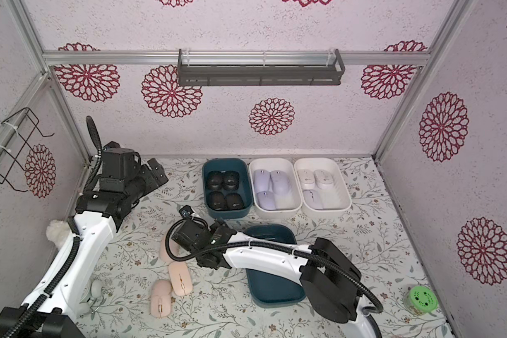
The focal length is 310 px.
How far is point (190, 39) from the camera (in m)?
0.92
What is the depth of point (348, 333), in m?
0.60
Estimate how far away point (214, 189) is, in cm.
112.7
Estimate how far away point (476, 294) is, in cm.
81.5
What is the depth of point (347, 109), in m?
1.12
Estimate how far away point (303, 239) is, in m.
1.01
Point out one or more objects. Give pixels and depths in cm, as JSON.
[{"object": "black mouse", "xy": [212, 179], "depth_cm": 113.0}, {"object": "large purple mouse bottom", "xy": [281, 180], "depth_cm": 112.1}, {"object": "green round toy", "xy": [421, 299], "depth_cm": 83.0}]
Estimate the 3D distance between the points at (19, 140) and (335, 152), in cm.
111.0
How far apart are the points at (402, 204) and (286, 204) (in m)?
0.45
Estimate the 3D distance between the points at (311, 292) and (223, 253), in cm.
18.9
